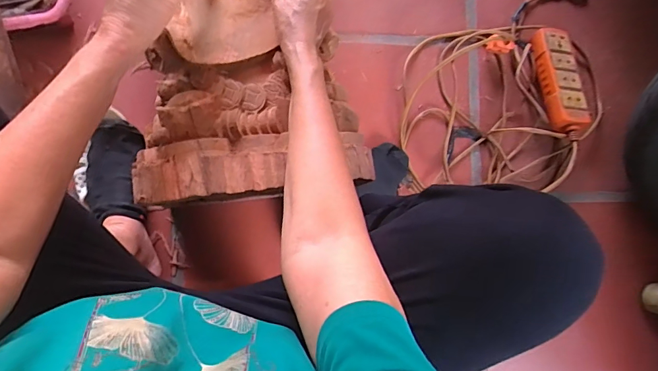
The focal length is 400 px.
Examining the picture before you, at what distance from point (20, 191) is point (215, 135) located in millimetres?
201

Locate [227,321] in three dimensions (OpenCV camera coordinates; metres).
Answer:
(-0.087, 0.117, 0.348)

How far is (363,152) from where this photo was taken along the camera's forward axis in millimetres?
479

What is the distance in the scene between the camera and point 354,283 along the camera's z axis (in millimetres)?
295

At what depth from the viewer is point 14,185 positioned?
305 millimetres

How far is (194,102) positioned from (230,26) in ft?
0.338

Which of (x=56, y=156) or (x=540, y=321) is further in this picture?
(x=56, y=156)

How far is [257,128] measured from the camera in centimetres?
46.9

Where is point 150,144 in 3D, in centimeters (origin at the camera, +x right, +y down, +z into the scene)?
(-21.0, -4.8, 47.5)

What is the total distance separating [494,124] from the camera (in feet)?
2.335

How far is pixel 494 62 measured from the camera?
0.715 meters

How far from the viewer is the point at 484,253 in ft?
0.991

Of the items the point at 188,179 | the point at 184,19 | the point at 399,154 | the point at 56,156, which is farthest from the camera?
the point at 399,154

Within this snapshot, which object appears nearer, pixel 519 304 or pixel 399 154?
pixel 519 304

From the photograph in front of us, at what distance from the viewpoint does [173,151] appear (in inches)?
18.06

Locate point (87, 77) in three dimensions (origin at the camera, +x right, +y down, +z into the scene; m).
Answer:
(-0.207, -0.092, 0.345)

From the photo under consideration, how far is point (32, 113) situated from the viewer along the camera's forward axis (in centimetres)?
32.9

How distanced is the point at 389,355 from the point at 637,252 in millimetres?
769

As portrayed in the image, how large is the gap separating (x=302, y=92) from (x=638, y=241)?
746 millimetres

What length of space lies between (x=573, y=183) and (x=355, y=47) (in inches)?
18.17

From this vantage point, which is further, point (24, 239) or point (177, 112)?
point (177, 112)

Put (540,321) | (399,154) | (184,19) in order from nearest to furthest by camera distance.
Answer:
(540,321), (184,19), (399,154)

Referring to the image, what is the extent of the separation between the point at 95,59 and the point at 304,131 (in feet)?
0.636
